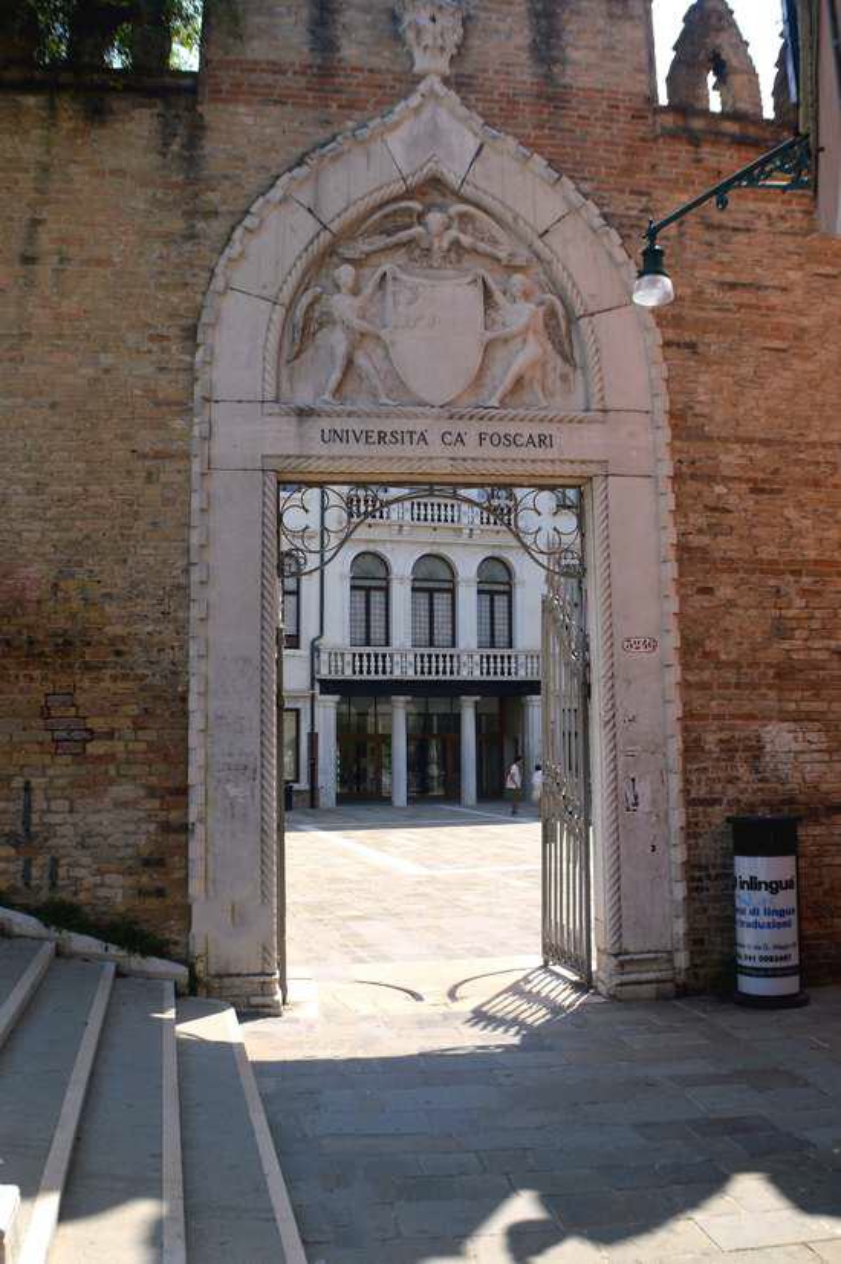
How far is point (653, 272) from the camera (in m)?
6.305
